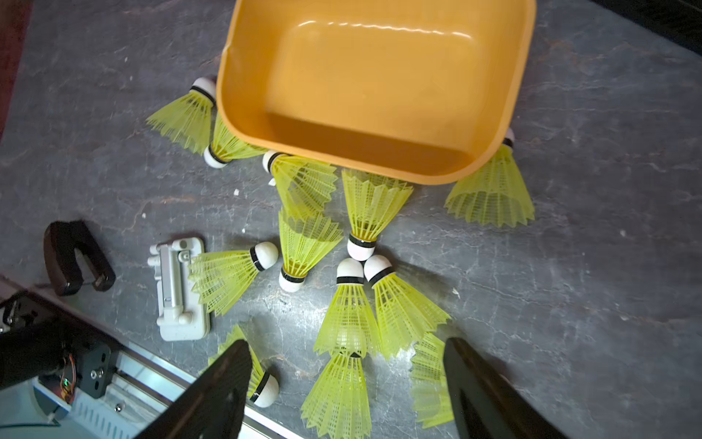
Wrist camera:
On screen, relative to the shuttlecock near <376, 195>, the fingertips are lower.
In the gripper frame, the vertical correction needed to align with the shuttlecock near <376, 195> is 0.01 m up.
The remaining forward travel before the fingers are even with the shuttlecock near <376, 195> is 0.13 m.
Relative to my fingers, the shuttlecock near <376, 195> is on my right.
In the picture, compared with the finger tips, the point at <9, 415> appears lower.
